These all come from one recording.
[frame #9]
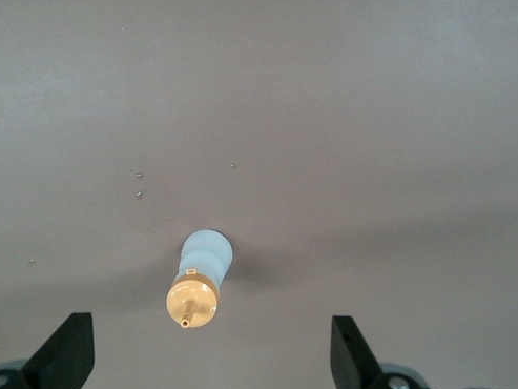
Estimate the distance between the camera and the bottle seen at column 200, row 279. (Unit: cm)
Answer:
Approximately 42.5 cm.
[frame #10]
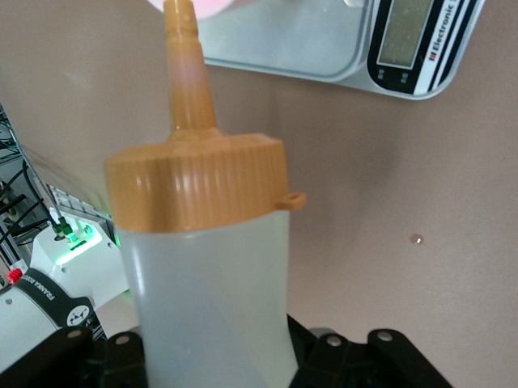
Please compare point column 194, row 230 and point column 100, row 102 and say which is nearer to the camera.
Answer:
Should be point column 194, row 230.
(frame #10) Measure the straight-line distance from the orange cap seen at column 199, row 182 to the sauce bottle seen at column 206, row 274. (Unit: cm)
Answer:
Approximately 2.8 cm.
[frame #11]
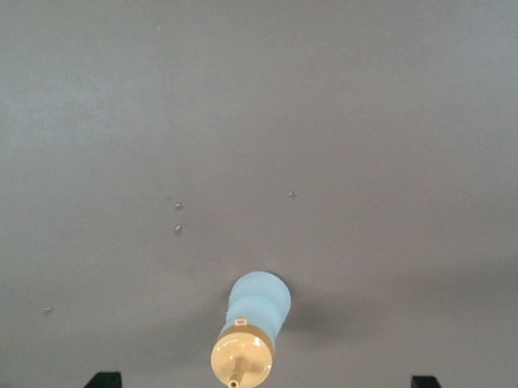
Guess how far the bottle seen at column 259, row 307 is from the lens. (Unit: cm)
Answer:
Roughly 47.7 cm from the viewpoint.
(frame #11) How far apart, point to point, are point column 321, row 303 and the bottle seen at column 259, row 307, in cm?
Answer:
It's about 12.0 cm.
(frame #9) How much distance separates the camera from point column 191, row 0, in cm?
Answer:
51.3 cm, roughly.
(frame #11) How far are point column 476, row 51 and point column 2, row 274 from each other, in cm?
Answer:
That's roughly 60.1 cm.
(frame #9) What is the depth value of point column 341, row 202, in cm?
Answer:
Roughly 57.0 cm.
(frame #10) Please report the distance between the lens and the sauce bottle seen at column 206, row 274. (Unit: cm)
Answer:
9.0 cm, roughly.
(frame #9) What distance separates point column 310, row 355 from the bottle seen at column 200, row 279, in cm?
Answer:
They're about 27.8 cm apart.
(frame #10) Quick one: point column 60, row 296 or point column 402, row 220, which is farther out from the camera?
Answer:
Point column 60, row 296 lies farther out.
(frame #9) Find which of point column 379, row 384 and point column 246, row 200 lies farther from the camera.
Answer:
Looks like point column 246, row 200.
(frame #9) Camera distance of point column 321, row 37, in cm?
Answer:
52.6 cm.
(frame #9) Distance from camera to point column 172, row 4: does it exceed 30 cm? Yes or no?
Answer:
Yes
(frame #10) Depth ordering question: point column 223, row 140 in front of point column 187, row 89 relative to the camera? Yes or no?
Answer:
Yes
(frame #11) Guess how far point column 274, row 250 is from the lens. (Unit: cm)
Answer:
The camera is 56.7 cm from point column 274, row 250.
